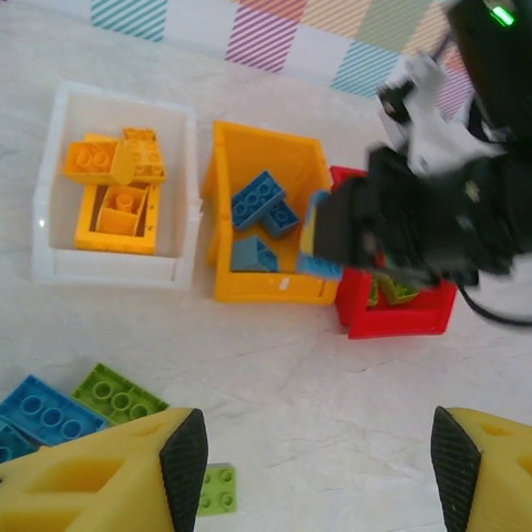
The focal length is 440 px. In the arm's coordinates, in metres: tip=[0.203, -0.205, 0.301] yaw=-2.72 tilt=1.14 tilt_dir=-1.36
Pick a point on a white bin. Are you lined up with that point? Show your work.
White bin: pixel (51, 166)
Going straight down, the gripper lands: below the picture
Gap right in the picture: about -0.135 m
Gap up in the picture: about 0.237 m
Picture right, in the arm's axes = (cos(yaw), sin(yaw)) = (cos(-2.72), sin(-2.72)) = (-0.912, -0.409)
Picture up, in the arm's axes = (-sin(yaw), cos(yaw)) = (0.409, -0.912)
Move = gap right * picture right + gap up * picture up = -0.135 * (-0.912, -0.409) + 0.237 * (0.409, -0.912) = (0.220, -0.161) m
Goal = tip + move = (0.203, -0.205) + (0.220, -0.161) = (0.423, -0.366) m
Distance to move = sqrt(0.220^2 + (-0.161)^2) = 0.273 m
Lined up (within 0.02 m)? 0.273 >= 0.02, so no
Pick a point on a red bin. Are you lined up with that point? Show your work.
Red bin: pixel (395, 316)
Going straight down, the gripper lands: below the picture
Gap right in the picture: about 0.190 m
Gap up in the picture: about 0.196 m
Picture right, in the arm's axes = (cos(yaw), sin(yaw)) = (cos(-2.72), sin(-2.72)) = (-0.912, -0.409)
Picture up, in the arm's axes = (-sin(yaw), cos(yaw)) = (0.409, -0.912)
Move = gap right * picture right + gap up * picture up = 0.190 * (-0.912, -0.409) + 0.196 * (0.409, -0.912) = (-0.093, -0.256) m
Goal = tip + move = (0.203, -0.205) + (-0.093, -0.256) = (0.110, -0.461) m
Distance to move = sqrt((-0.093)^2 + (-0.256)^2) = 0.272 m
Lined up (within 0.02 m)? 0.272 >= 0.02, so no
